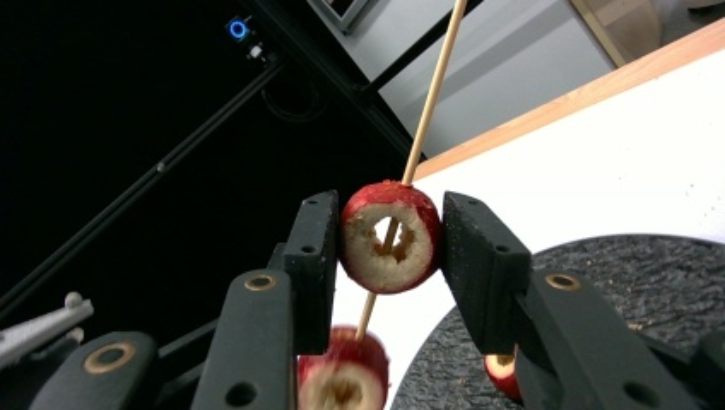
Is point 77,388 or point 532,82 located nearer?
point 77,388

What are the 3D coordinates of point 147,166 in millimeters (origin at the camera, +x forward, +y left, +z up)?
(1107, 640, 113)

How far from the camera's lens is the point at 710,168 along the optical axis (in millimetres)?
210

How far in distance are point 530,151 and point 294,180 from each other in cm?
107.8

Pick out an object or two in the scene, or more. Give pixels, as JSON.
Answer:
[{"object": "skewer", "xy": [431, 94]}, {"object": "cored red fruit ring", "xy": [390, 248]}]

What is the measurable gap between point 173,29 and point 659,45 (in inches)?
67.33

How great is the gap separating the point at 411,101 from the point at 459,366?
4.737ft

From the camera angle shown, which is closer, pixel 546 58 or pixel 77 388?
pixel 77 388

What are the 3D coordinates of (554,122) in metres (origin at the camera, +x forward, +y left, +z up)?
(0.386, -0.202, 0.086)

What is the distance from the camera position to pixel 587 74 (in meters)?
1.23

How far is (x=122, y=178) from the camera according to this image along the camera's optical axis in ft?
3.50

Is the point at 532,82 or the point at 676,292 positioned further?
the point at 532,82

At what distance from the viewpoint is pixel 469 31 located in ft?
4.25

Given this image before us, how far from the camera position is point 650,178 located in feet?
0.78

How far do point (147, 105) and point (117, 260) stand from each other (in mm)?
475

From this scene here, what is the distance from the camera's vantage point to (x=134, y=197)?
3.441ft

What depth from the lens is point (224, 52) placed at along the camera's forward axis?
130.2 centimetres

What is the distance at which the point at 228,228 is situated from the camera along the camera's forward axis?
1.22 m
